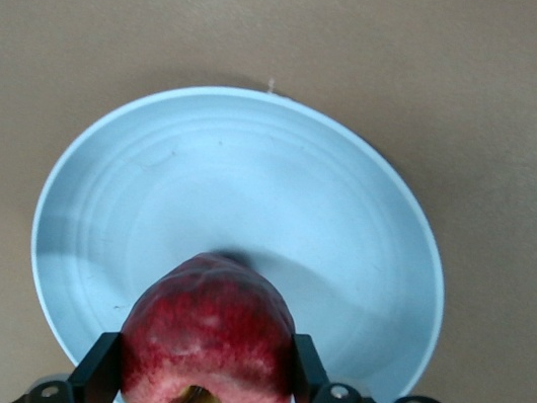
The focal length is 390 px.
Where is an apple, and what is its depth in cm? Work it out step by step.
Location: (208, 332)
Edge pixels: (122, 351), (291, 356)
Apparent span = √((291 − 122)² + (356 − 351)²) = 169 px
Actual span ≈ 6.0 cm
Distance = focal length × actual span / apparent span = 390 × 6.0 / 169 = 13.8 cm
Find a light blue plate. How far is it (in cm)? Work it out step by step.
Location: (187, 171)
Edge pixels: (36, 209), (440, 264)
Apparent span = √((440 − 36)² + (264 − 209)²) = 408 px
Actual span ≈ 18.4 cm
Distance = focal length × actual span / apparent span = 390 × 18.4 / 408 = 17.6 cm
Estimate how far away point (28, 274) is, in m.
0.24
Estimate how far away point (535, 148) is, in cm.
16.1
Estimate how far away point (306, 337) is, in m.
0.15
